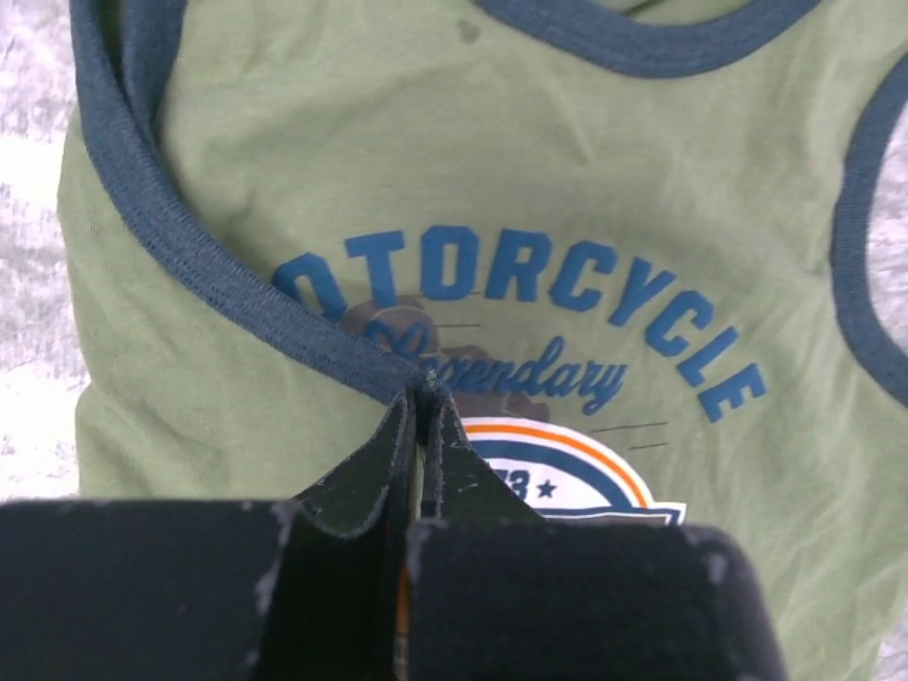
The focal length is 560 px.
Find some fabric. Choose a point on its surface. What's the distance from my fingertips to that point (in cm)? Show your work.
Where the fingertips would meet: at (429, 410), depth ~ 14.9 cm
Fabric: at (575, 216), depth ~ 19.2 cm
Ahead = object depth - fingertip depth = 19.2 - 14.9 = 4.3 cm
Right of the fingertips ~ 4.9 cm
Down from the fingertips ~ -6.2 cm
Total distance = sqrt(ahead**2 + right**2 + down**2) = sqrt(4.3**2 + 4.9**2 + (-6.2)**2) = 9.0 cm
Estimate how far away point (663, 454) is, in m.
0.225
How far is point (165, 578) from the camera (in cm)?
3.1
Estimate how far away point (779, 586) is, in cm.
25.8
